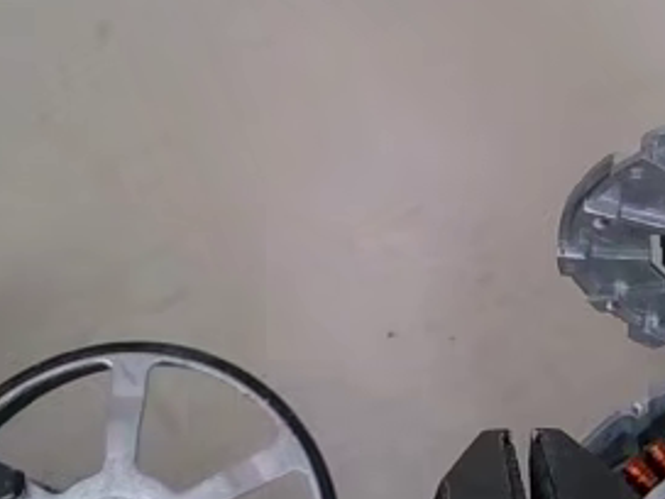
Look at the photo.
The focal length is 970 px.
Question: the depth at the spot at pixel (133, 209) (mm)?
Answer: about 321 mm

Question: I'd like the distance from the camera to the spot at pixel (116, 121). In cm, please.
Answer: about 35.6 cm

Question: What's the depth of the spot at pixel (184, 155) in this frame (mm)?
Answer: about 333 mm

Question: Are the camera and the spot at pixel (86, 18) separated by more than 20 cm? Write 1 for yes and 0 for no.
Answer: 1

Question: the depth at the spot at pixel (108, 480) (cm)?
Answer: about 18.4 cm

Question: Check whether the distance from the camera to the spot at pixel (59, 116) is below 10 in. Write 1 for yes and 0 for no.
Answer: 0

